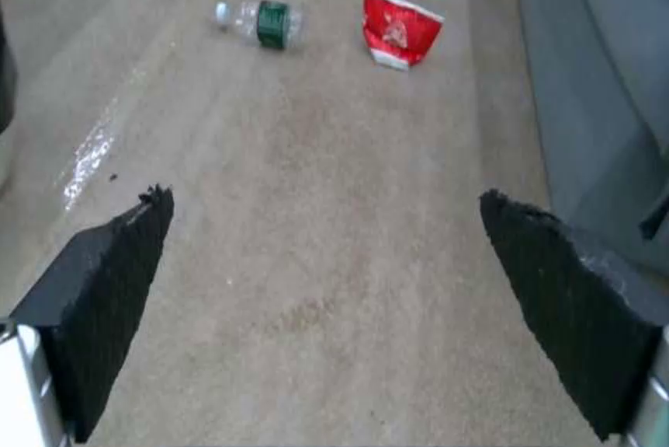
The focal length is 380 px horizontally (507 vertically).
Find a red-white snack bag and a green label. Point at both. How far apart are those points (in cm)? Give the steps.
Red-white snack bag: pixel (401, 30), depth ≈ 74.8 cm
Green label: pixel (272, 13), depth ≈ 71.8 cm
Offset in the image plane ≈ 25.4 cm
Depth offset = 74.8 − 71.8 = 3.0 cm
Distance = √(offset in the image plane² + depth offset²) = √(25.4² + 3.0²) = 25.6 cm
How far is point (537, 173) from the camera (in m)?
0.658
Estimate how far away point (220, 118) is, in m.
0.643
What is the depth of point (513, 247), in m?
0.109
